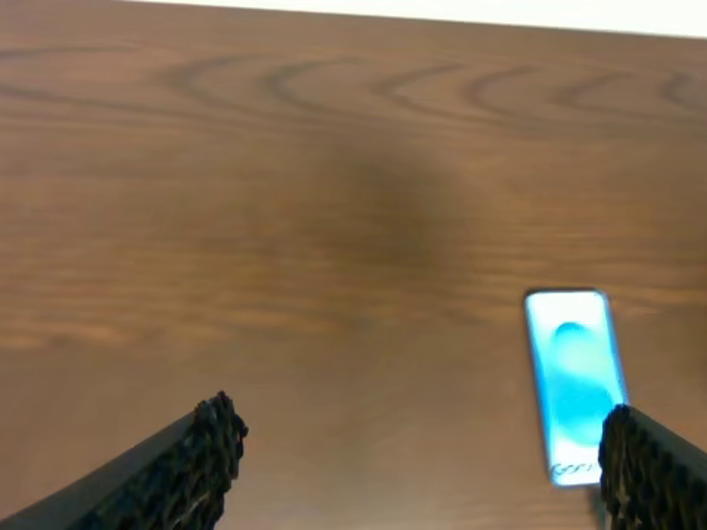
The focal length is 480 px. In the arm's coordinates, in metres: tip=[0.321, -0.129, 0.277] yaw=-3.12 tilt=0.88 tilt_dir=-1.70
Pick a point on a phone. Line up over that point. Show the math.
Phone: pixel (579, 374)
Going straight down, the gripper lands at: (351, 462)
Error right in the picture: about 0.185 m
Error up in the picture: about 0.069 m
Picture right, in the arm's axes = (cos(yaw), sin(yaw)) = (cos(-3.12), sin(-3.12)) = (-1.000, -0.022)
Picture up, in the arm's axes = (-sin(yaw), cos(yaw)) = (0.022, -1.000)
Move = error right * picture right + error up * picture up = 0.185 * (-1.000, -0.022) + 0.069 * (0.022, -1.000) = (-0.183, -0.073) m
Goal = tip + move = (0.321, -0.129) + (-0.183, -0.073) = (0.138, -0.202) m
Distance to move = sqrt((-0.183)^2 + (-0.073)^2) = 0.197 m
Lined up to begin with (within 0.02 m)? 0.197 >= 0.02, so no
